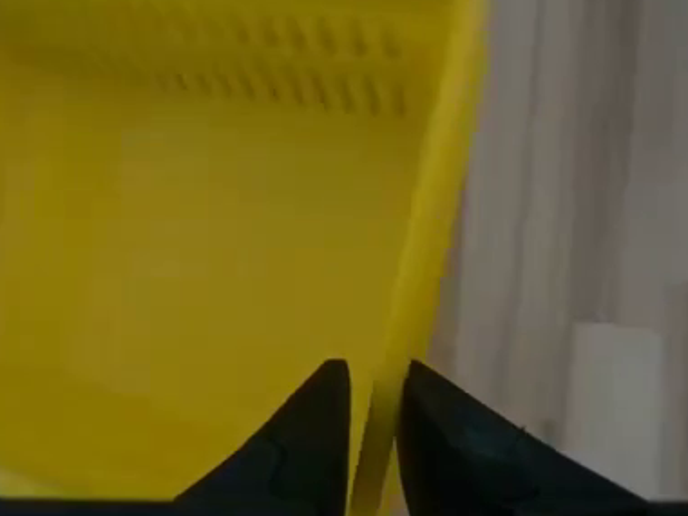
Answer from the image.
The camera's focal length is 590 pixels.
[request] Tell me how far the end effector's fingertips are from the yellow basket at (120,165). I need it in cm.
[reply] 12.6
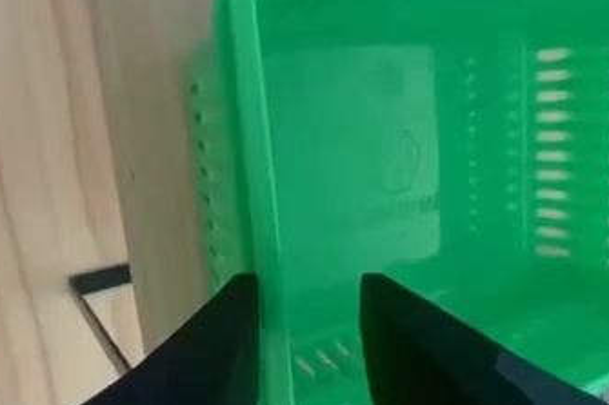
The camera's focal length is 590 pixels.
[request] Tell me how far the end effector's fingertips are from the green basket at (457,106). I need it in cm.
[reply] 11.9
